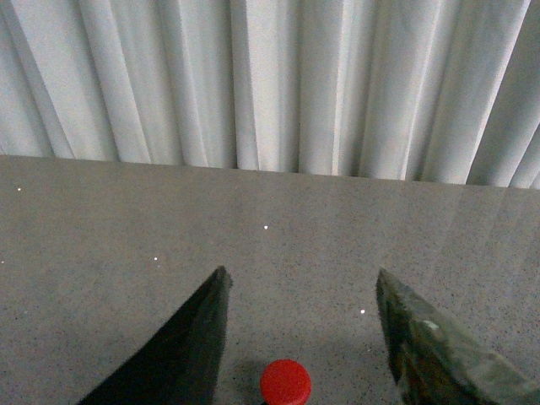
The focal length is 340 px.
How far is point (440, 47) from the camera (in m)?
0.549
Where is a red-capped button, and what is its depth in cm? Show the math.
Pixel: (285, 381)
Edges: (260, 381), (310, 381)
Apparent size = 310 - 260 = 50 px
True size: about 3.7 cm
Distance from the camera = focal length * true size / apparent size = 340 * 3.7 / 50 = 25.2 cm
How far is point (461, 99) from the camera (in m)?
0.572
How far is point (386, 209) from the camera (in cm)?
58.8
